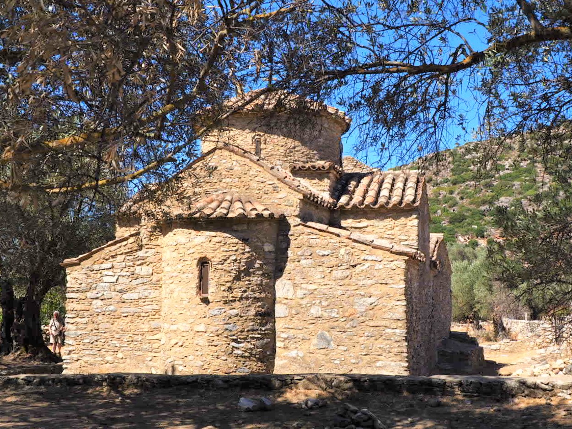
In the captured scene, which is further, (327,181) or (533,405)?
(327,181)

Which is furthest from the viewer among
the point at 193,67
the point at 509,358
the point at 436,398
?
the point at 509,358

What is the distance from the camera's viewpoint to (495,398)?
5.60 meters

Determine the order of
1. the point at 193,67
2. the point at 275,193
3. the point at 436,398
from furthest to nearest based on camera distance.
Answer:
the point at 275,193 → the point at 436,398 → the point at 193,67

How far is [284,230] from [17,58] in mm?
5965

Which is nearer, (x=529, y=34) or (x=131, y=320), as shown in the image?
(x=529, y=34)

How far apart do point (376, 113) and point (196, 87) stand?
2310 millimetres

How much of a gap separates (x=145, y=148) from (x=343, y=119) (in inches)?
362

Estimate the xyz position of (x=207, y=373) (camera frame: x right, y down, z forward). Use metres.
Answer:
(-1.36, 2.76, 9.91)

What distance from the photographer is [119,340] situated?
1105cm

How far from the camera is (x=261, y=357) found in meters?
10.0

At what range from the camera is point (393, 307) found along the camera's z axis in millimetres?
9719

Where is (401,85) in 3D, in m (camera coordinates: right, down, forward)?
(1.23, -1.38, 6.12)

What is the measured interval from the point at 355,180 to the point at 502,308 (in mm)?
12426

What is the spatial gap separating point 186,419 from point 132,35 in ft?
11.2

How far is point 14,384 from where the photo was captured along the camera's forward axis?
6613 millimetres

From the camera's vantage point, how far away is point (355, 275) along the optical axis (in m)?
9.98

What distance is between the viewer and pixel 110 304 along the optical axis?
440 inches

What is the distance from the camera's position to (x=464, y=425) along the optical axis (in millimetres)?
4922

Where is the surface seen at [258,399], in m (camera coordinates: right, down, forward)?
(-0.27, 1.84, 5.68)

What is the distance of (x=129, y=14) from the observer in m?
4.09

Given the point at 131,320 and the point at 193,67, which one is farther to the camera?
the point at 131,320

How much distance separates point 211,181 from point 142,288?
97.0 inches
